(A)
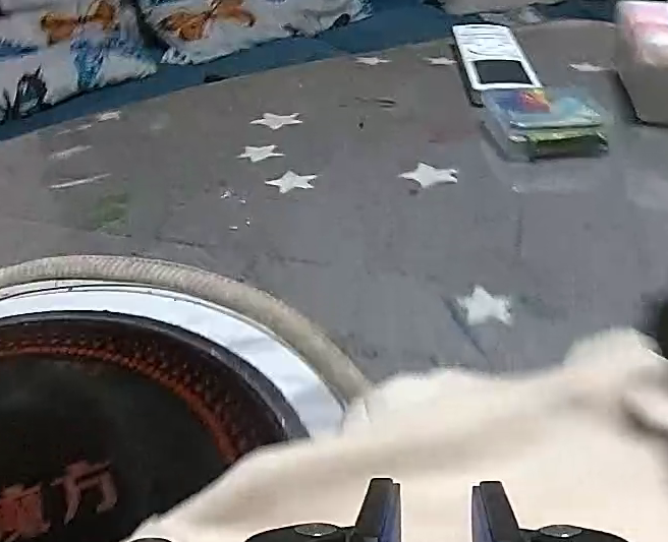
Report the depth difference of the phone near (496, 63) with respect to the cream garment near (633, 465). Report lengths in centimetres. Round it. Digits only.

33

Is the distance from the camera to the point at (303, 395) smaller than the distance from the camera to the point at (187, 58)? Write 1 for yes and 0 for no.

1

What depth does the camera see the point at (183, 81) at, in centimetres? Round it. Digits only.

160

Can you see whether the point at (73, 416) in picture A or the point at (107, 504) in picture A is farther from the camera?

point at (73, 416) in picture A

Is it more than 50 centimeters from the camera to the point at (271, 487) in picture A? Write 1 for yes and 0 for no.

0

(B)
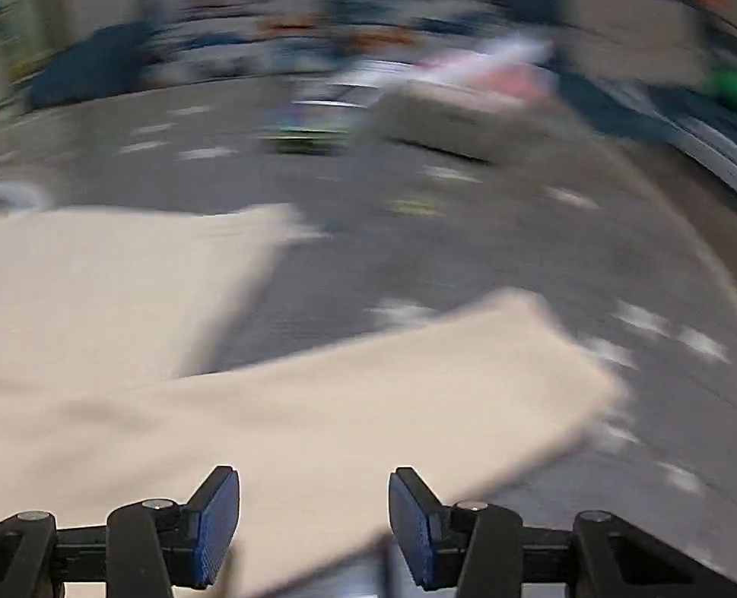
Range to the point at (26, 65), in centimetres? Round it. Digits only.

348

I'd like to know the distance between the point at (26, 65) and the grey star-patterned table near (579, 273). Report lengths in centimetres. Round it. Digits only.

453

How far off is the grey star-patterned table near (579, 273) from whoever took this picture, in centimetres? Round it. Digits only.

31

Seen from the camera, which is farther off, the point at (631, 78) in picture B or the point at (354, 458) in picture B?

point at (631, 78) in picture B

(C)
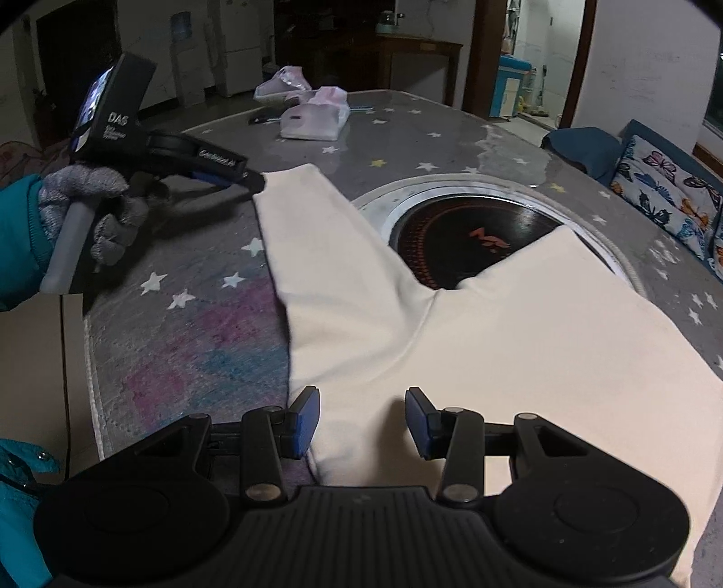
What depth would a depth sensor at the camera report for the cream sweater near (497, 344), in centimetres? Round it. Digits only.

21

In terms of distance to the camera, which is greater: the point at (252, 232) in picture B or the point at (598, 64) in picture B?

point at (598, 64) in picture B

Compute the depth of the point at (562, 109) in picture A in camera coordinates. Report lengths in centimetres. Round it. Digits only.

43

